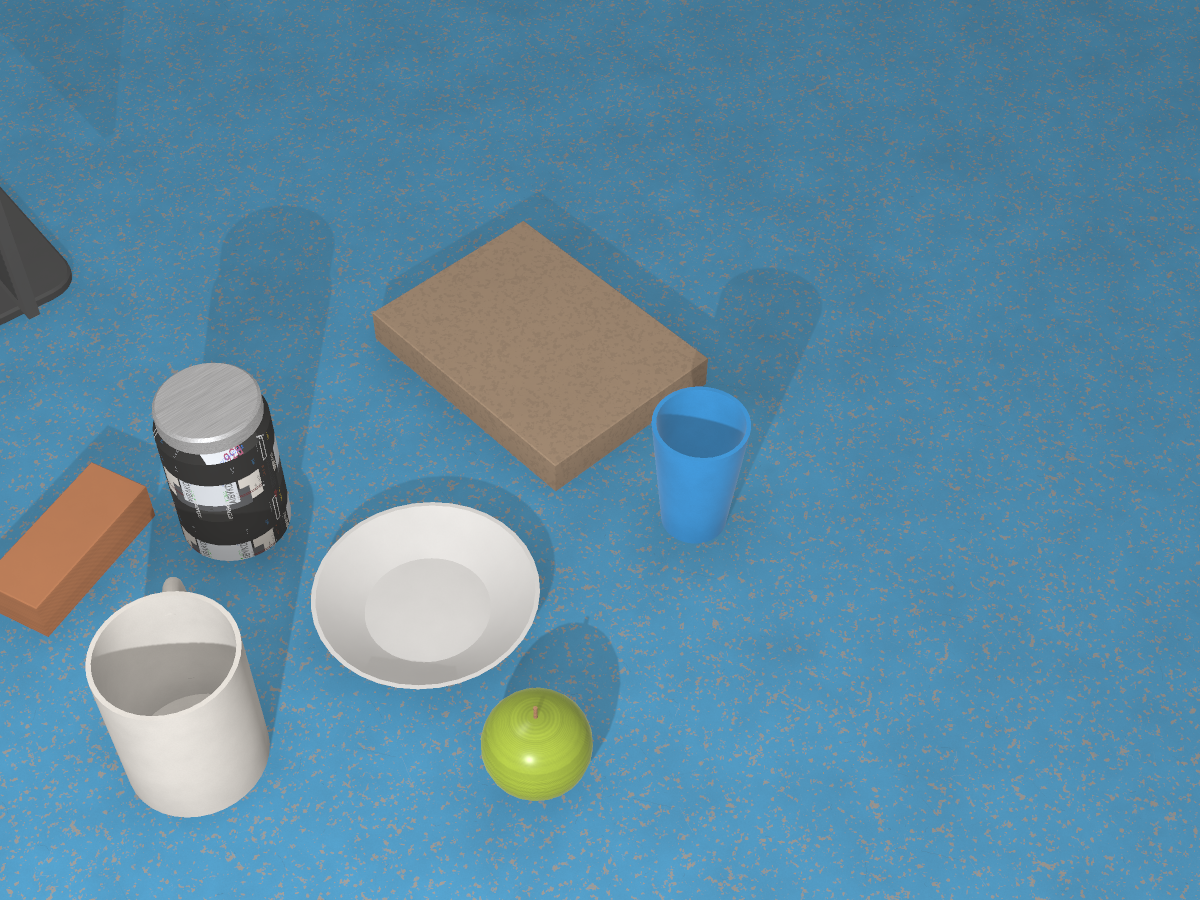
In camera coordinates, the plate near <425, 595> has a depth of 111.1 cm.
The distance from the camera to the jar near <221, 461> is 104.9 cm.
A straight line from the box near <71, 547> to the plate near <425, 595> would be 23.5 cm long.
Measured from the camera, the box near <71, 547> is 109.7 cm away.
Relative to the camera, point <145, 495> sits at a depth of 113.6 cm.
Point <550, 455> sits 115.7 cm from the camera.
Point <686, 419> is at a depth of 112.0 cm.
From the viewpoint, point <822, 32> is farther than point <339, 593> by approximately 42.7 cm.
